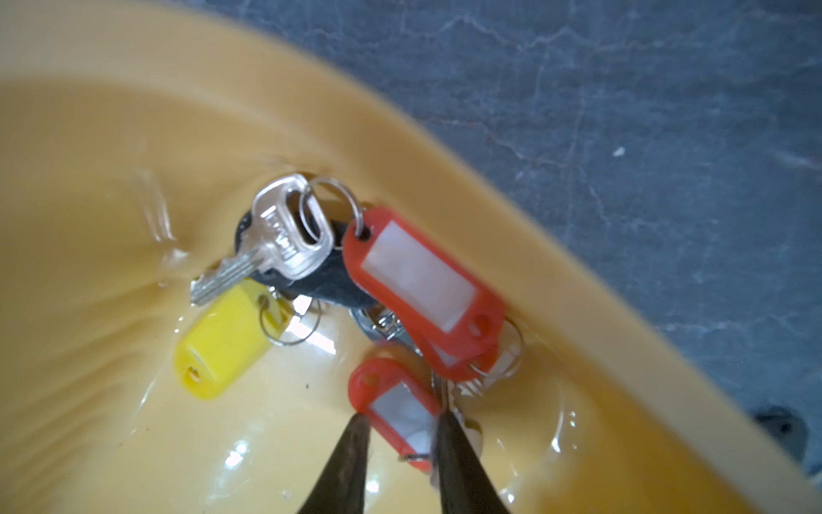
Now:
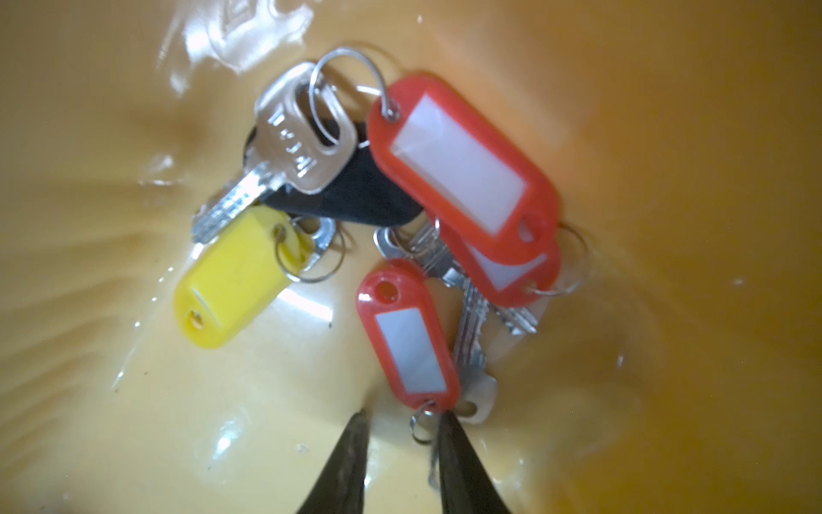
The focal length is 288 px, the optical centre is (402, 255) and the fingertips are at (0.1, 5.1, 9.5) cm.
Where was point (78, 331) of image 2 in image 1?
[89, 400]
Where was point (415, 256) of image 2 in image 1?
[383, 330]
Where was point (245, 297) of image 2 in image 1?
[234, 358]
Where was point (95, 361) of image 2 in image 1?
[103, 421]
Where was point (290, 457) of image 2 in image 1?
[276, 498]
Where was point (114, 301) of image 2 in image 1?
[121, 371]
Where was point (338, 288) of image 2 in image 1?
[315, 346]
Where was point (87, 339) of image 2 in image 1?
[96, 405]
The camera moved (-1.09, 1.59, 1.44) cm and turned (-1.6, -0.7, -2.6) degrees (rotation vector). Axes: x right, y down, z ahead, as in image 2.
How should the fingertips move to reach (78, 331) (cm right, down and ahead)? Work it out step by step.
Match in image 1: (89, 400)
Lens distortion: small, but non-square pixels can throw off triangulation
Depth by eye ≈ 7.8 cm
Right of the camera ≈ -8.8 cm
Down from the camera ≈ 1.9 cm
From the fingertips = (right, down, depth) - fingertips = (-8.8, 1.9, 7.8) - (0.1, 5.1, 9.5) = (-8.9, -3.2, -1.7) cm
Would the fingertips close on that exact spot? no
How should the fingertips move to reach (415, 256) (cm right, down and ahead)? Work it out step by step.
Match in image 1: (383, 330)
Lens distortion: small, but non-square pixels can throw off triangulation
Depth by eye ≈ 8.0 cm
Right of the camera = (x - centre x) · depth / focal length = (415 - 402) · 8.0 / 288 = 0.4 cm
Down from the camera = (y - centre y) · depth / focal length = (256 - 255) · 8.0 / 288 = 0.0 cm
From the fingertips = (right, down, depth) - fingertips = (0.4, 0.0, 8.0) - (0.1, 5.1, 9.5) = (0.3, -5.1, -1.5) cm
Would the fingertips close on that exact spot? no
